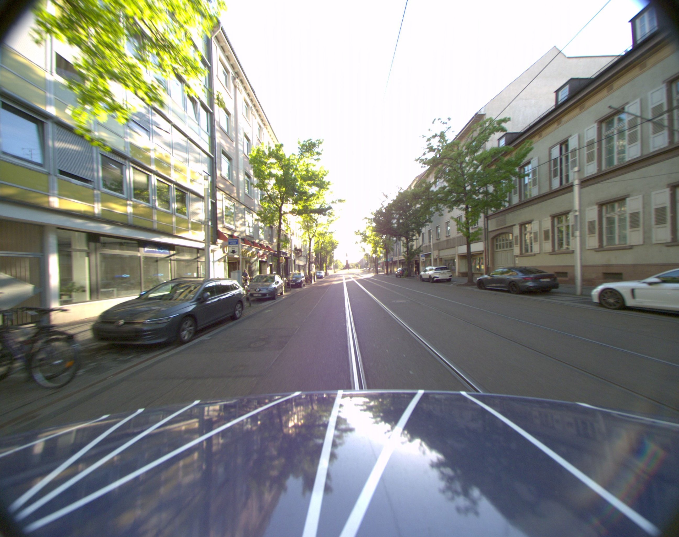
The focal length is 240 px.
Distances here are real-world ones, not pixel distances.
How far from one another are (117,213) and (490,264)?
1056 inches

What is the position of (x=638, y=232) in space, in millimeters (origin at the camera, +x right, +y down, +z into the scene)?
(14124, -1823, 11328)

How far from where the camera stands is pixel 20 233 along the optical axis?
23.4 feet

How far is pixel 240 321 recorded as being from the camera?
859cm

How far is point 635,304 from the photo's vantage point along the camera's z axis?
7.23 meters

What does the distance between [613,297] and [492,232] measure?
16048 mm

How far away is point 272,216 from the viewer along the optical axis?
62.9 feet

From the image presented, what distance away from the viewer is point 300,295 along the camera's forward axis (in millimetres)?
16528

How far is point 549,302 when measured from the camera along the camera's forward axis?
33.8ft

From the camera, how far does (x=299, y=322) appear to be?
7.84 m

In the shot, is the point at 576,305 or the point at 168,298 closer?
the point at 168,298

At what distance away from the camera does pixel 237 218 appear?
20.3m

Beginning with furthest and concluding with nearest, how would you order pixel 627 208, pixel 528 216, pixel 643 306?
pixel 528 216, pixel 627 208, pixel 643 306

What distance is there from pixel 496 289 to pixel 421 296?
15.9 feet

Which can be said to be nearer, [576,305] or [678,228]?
[576,305]

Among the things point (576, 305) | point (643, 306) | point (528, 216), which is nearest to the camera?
point (643, 306)

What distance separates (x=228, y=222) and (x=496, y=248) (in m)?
24.0

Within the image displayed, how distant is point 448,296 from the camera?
505 inches

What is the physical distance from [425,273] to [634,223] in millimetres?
15041

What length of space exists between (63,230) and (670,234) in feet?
75.1

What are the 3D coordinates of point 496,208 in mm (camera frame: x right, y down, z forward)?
(12750, -5118, 19486)

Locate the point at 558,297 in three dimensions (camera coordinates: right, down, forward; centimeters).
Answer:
(1050, 127, 1152)

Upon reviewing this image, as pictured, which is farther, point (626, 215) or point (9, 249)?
point (626, 215)
